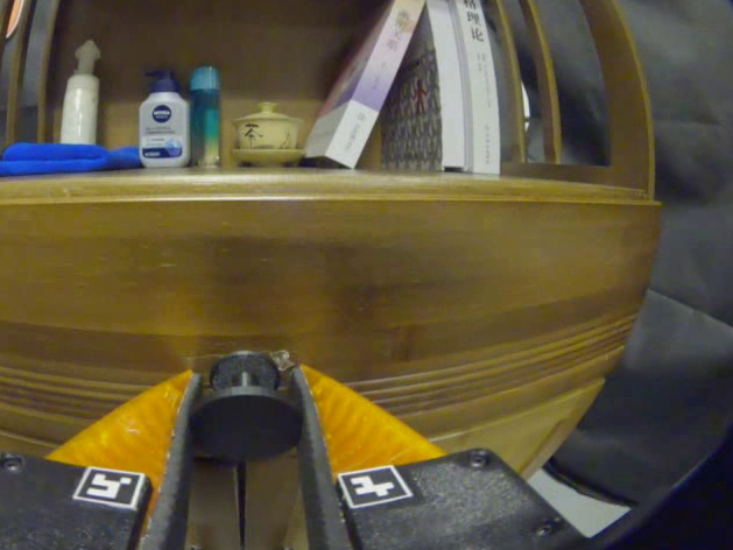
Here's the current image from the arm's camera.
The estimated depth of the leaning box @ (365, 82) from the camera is 29 centimeters.
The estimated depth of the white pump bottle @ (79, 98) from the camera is 29 centimeters.
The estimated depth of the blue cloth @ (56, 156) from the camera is 24 centimeters.
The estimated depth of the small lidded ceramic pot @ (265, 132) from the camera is 36 centimeters.
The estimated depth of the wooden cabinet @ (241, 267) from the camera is 13 centimeters.
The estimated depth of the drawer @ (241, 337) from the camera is 14 centimeters.
